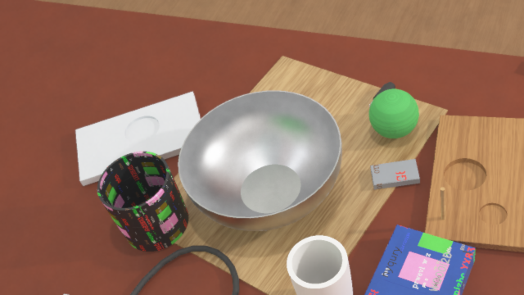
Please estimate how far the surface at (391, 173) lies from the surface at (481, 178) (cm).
10
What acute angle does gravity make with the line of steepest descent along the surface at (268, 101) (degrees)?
8
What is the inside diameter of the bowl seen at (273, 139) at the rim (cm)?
18
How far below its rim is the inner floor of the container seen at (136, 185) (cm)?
8
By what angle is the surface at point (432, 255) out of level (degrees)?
0
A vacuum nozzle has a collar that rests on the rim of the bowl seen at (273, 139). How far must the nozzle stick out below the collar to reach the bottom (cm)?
7
